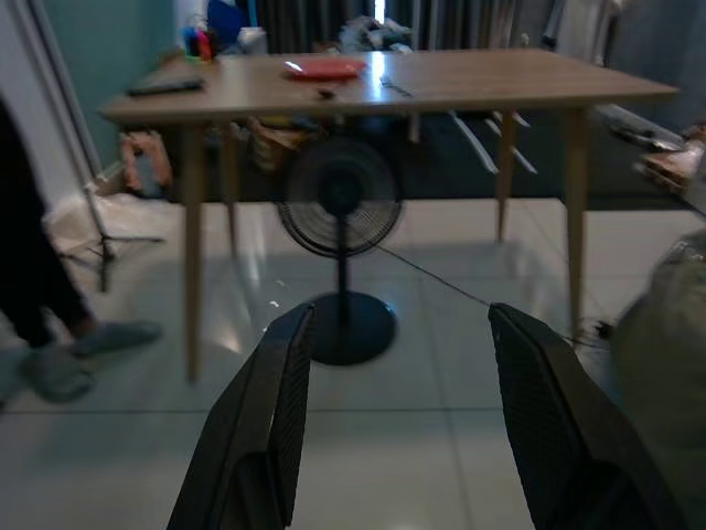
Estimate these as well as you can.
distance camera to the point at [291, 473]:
3.3 inches
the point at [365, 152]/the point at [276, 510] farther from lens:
the point at [365, 152]
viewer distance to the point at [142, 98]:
34.0 inches
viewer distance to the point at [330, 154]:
39.6 inches
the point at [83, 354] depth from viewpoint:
45.5 inches
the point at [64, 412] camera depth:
40.7 inches
